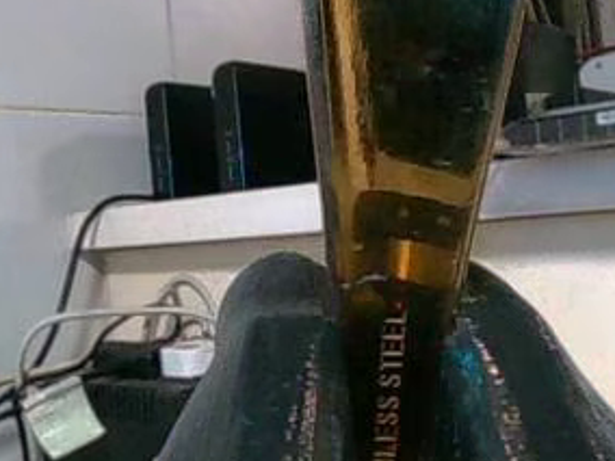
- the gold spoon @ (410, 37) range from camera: 7 centimeters.
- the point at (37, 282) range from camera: 78 centimeters.
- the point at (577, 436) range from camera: 6 centimeters.
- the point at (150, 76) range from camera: 90 centimeters.
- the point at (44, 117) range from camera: 80 centimeters.
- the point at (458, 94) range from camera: 7 centimeters.
